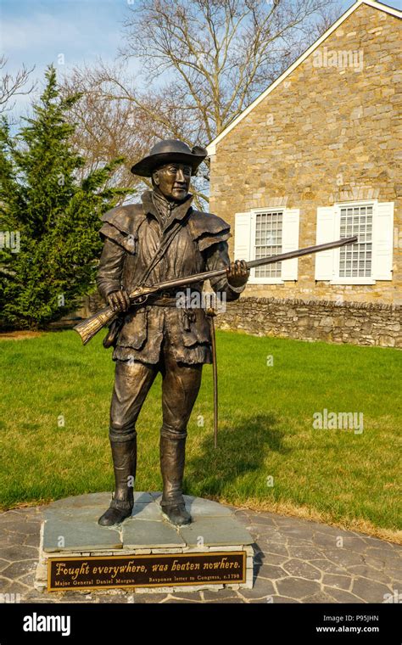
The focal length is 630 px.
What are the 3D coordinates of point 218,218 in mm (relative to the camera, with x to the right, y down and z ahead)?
(132, -789, 4766)

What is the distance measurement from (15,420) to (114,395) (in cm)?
458

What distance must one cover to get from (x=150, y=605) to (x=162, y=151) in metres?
3.03

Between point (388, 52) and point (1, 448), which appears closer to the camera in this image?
point (1, 448)

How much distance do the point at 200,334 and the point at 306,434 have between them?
437cm

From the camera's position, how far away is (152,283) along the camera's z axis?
4492 mm

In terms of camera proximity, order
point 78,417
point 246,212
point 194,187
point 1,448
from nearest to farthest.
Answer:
point 1,448
point 78,417
point 246,212
point 194,187

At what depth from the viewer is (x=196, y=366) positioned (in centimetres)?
461

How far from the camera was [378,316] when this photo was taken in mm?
16016

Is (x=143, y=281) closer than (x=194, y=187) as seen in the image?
Yes

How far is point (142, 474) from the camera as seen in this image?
651cm

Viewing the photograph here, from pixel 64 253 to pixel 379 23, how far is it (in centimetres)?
1059

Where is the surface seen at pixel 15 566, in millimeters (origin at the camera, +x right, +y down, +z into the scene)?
(-1334, 1755, 4516)

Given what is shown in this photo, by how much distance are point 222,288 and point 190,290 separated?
241 millimetres

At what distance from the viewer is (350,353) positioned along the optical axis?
579 inches

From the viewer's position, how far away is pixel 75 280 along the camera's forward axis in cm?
1728

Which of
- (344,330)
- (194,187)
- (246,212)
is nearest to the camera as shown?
(344,330)

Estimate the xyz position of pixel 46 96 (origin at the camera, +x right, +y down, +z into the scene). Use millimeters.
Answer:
(-4168, -6086, 16891)

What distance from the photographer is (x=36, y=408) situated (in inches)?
367

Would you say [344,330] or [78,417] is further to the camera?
[344,330]

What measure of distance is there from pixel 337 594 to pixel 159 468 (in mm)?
2836

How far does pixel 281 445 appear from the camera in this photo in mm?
7934

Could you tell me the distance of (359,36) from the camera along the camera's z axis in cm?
1753
